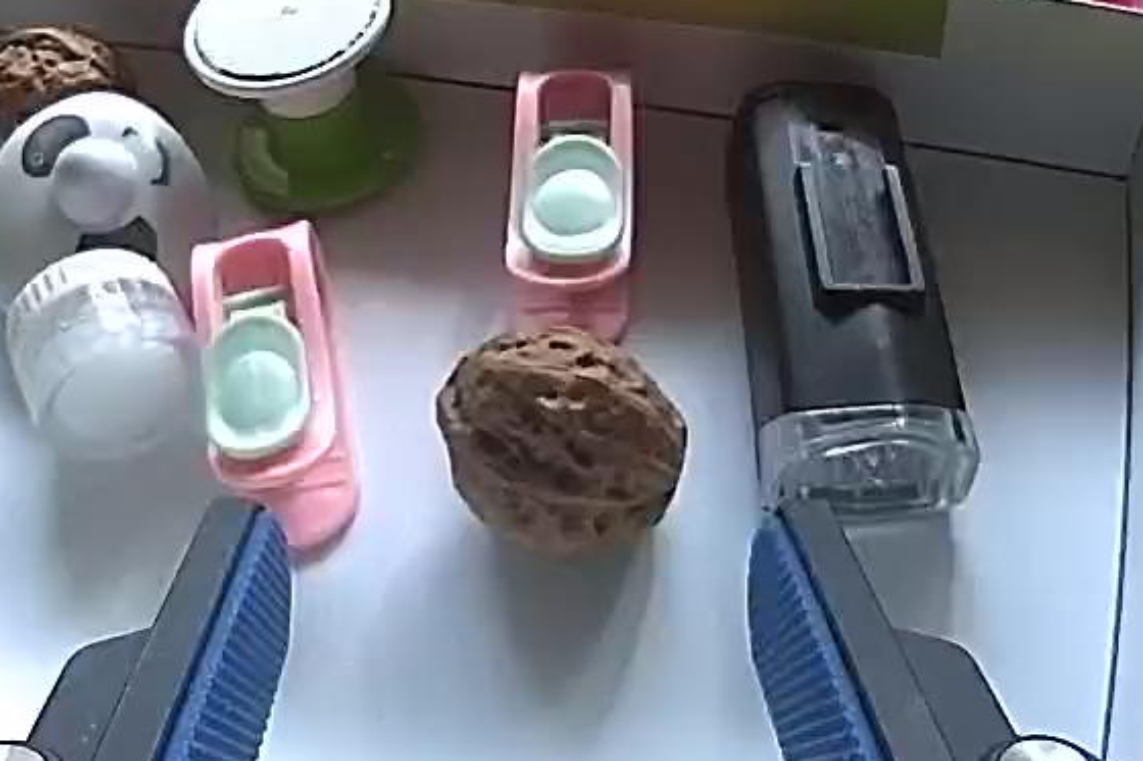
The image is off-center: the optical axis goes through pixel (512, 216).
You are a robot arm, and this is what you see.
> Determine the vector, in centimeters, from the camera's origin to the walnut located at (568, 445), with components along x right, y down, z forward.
(0.7, 2.8, 14.9)
